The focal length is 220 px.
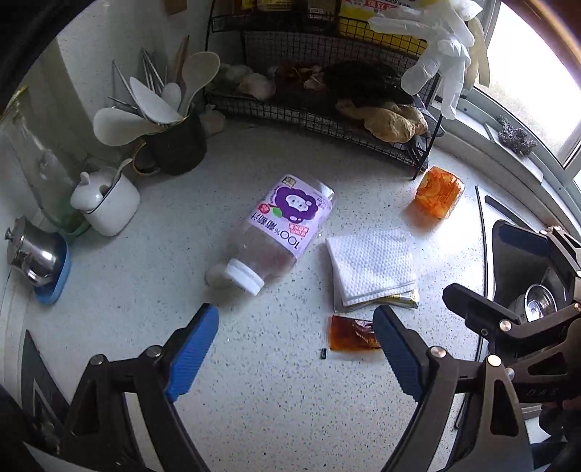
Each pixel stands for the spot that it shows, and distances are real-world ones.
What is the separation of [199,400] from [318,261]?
0.641 feet

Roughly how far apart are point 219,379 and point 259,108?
37.1 cm

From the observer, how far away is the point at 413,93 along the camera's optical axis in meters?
0.16

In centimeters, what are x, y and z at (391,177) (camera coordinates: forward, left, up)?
(29.9, -14.7, 9.9)

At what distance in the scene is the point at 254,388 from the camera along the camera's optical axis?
17.6cm

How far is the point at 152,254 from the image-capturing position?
234mm

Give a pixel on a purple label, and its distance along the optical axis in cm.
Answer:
(280, 229), 19.4 cm

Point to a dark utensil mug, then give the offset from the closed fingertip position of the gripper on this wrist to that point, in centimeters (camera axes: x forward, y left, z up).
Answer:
[174, 145], offset (11.5, 15.8, 16.6)

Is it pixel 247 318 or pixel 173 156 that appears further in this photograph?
pixel 173 156

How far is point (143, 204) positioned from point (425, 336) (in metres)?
0.41

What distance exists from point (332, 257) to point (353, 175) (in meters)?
0.14

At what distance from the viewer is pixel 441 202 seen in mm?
233

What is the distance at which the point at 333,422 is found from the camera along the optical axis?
6.32 inches

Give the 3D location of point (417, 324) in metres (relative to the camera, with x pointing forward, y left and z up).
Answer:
(0.205, -0.136, -0.088)

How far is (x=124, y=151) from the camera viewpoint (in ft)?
0.73

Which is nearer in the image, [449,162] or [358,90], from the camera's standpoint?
[358,90]

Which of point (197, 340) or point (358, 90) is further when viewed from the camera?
point (358, 90)

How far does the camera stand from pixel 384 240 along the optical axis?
235mm

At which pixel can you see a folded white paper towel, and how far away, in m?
(370, 265), 0.220 m

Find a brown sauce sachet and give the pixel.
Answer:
(350, 336)

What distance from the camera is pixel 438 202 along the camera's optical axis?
0.774 feet

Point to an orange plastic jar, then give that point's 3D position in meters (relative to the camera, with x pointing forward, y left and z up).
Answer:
(438, 192), at (0.233, -0.184, 0.064)
